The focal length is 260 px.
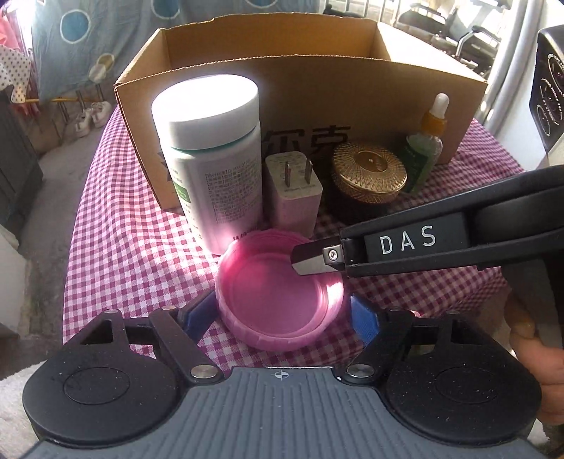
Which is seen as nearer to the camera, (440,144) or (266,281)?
(266,281)

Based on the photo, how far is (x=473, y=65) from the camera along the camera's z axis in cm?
85.4

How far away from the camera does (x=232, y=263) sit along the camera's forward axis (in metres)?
0.15

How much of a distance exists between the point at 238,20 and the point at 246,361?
0.34 m

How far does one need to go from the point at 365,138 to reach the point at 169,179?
5.68 inches

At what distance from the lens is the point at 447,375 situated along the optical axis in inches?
2.05

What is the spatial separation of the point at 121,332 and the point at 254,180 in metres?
0.10

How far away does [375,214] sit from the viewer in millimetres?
179

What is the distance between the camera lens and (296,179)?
0.15 metres

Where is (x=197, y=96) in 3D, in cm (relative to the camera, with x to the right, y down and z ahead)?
(-3.7, -5.9, 10.0)

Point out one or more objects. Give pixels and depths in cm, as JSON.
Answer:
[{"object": "white bottle", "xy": [215, 169], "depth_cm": 11.0}, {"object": "gold lattice-patterned tin", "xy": [368, 173], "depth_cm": 16.6}, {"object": "pink lid", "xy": [278, 293], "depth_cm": 14.9}, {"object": "tablecloth", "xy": [134, 247], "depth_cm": 16.8}, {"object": "box", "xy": [352, 88], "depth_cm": 14.4}]

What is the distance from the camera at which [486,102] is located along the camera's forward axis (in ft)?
2.70

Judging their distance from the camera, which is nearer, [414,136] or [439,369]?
[439,369]

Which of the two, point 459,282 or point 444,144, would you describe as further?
point 444,144

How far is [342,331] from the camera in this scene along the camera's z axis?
0.470 feet

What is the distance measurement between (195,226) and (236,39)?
0.828 feet

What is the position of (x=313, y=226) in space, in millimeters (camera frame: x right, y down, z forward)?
(20, -4, 176)

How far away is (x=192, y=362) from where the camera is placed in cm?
6.3
